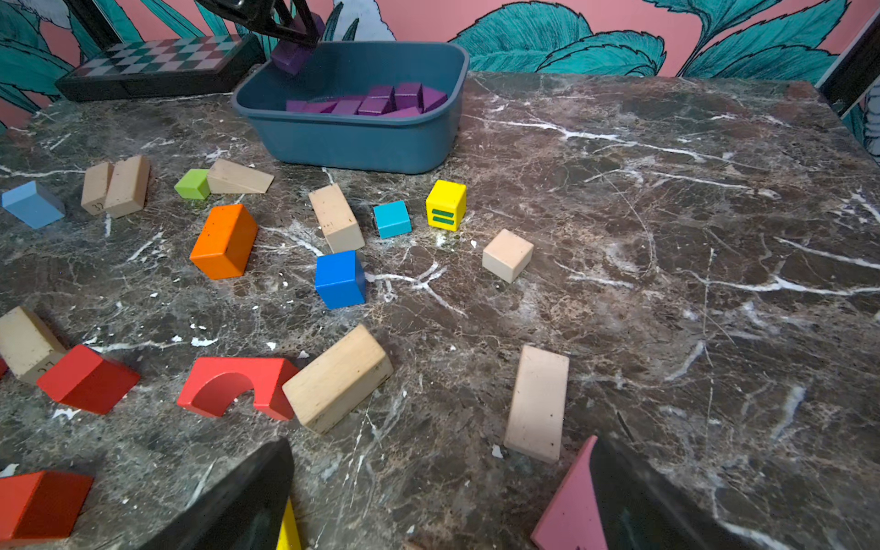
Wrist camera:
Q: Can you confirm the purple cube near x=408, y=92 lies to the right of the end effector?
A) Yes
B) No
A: B)
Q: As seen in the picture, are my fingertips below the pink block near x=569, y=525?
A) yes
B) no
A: B)
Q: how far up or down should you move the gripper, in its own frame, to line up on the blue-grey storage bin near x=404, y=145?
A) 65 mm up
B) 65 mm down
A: A)
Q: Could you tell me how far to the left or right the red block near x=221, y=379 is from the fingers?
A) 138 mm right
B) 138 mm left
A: B)
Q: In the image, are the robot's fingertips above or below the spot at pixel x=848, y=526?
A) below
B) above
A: B)
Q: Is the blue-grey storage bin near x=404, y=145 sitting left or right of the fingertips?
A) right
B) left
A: B)
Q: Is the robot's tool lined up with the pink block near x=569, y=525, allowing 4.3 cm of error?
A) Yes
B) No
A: B)
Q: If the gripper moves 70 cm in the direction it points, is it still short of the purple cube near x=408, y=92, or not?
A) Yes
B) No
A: B)
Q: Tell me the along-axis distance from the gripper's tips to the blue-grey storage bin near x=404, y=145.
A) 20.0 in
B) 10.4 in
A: B)
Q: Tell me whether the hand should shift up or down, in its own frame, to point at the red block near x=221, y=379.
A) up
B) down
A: B)
